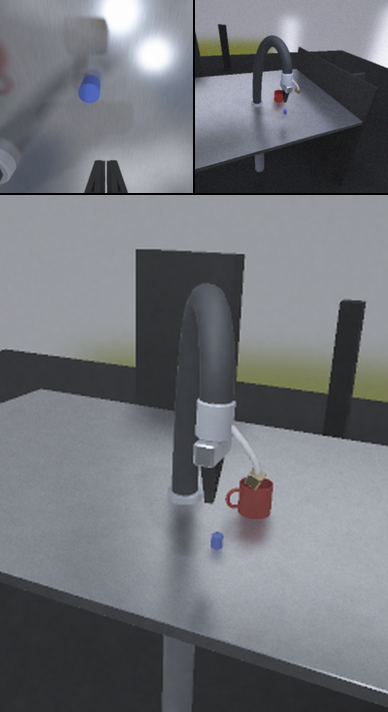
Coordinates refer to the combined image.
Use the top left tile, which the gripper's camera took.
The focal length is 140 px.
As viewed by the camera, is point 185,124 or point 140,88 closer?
point 140,88

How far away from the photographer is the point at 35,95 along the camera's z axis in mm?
201

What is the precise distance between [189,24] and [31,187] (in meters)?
0.404

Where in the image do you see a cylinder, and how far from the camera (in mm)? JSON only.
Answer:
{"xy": [89, 89], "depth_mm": 159}

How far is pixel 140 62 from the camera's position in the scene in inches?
6.70

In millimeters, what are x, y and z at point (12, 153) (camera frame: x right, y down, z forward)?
(-152, 105, 260)

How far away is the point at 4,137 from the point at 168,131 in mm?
275

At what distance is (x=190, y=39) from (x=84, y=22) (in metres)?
0.125

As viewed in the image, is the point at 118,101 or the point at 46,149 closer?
the point at 118,101

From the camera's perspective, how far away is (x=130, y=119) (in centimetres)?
21.1

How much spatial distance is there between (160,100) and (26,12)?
0.654 ft

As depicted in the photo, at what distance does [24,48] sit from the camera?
0.172m

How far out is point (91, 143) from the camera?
0.239 metres

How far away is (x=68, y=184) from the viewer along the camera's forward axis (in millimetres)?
297

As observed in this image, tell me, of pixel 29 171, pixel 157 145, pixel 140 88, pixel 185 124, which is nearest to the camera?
pixel 140 88

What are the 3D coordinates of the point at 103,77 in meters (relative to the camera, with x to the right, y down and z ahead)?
(0.010, -0.025, 0.182)

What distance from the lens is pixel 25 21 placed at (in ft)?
0.518

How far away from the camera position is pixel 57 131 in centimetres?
22.9
